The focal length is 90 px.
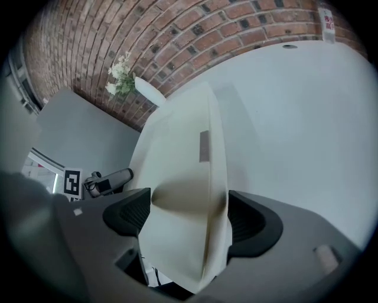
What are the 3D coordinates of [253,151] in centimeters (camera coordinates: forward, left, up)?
(12.8, -10.6, -0.4)

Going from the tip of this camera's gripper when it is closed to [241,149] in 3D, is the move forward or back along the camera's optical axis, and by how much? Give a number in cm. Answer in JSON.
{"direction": "forward", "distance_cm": 3.6}

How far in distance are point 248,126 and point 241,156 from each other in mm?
60

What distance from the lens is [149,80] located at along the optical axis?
0.396 m

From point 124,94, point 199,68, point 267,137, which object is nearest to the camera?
point 267,137

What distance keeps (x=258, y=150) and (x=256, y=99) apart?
116 mm

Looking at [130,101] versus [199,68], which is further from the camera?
[130,101]

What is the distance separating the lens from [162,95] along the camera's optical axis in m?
0.441

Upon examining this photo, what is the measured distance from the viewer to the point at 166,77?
0.382m

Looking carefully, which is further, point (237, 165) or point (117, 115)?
point (117, 115)

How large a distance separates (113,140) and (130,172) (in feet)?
2.056

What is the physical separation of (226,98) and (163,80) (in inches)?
15.02

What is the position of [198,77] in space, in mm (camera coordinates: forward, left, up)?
(348, -47, 330)

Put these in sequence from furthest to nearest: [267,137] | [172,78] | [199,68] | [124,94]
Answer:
[124,94], [172,78], [199,68], [267,137]

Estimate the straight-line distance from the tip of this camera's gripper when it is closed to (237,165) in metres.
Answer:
0.097

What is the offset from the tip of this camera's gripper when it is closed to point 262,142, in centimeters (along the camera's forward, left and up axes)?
(1.6, -12.9, 6.4)

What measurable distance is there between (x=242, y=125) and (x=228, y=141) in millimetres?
43

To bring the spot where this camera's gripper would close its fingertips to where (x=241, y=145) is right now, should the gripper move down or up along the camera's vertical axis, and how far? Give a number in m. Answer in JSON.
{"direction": "up", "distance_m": 0.060}

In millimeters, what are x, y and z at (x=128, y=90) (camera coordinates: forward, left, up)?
(358, 311, 299)

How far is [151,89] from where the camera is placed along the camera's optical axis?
0.390 meters

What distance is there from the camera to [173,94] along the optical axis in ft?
1.459

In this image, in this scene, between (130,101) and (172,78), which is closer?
(172,78)

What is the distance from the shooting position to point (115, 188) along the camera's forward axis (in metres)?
0.144

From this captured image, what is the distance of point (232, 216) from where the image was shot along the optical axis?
6.3cm

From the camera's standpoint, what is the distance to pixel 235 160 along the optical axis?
5.56 inches

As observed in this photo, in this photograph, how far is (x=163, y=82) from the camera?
0.407m
